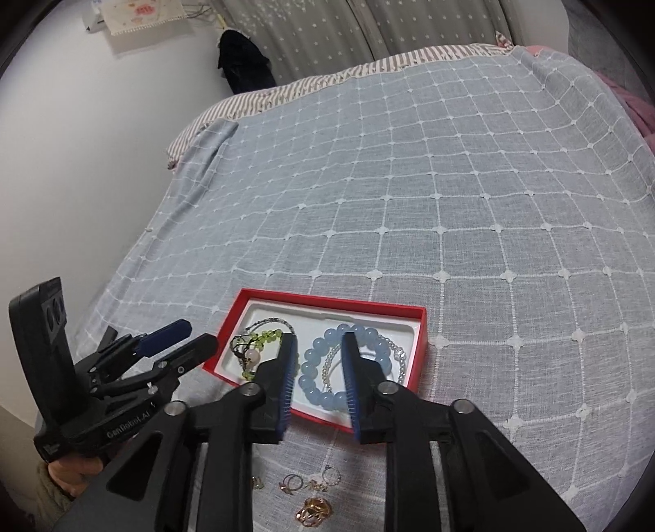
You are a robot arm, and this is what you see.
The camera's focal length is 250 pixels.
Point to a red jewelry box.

(327,302)

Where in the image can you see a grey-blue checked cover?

(450,204)

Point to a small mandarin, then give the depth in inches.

Can't see any small mandarin

